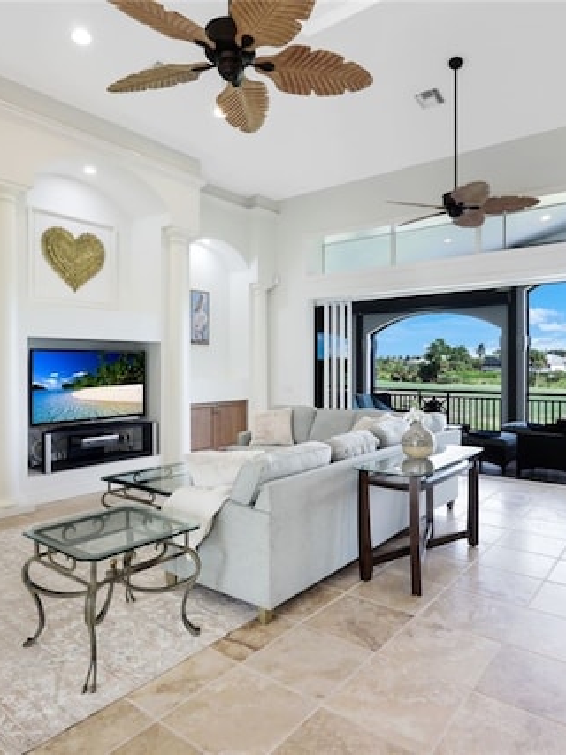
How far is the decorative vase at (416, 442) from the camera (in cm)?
328.8
